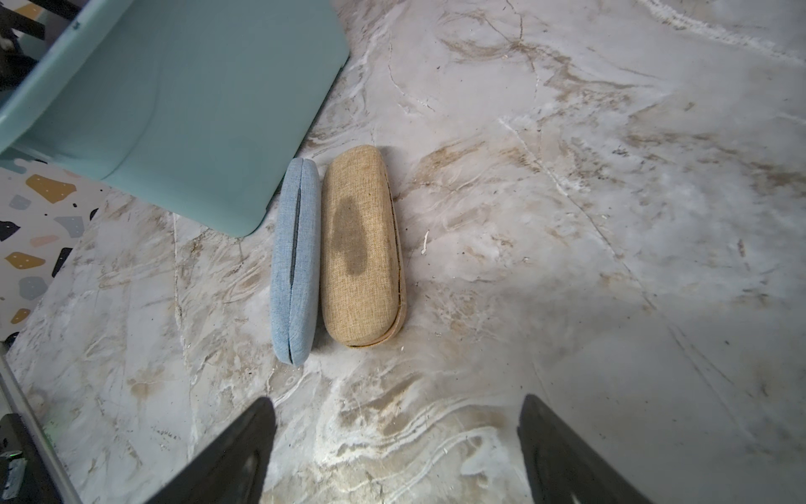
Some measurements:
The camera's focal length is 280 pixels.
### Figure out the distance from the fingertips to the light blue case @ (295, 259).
0.137 metres

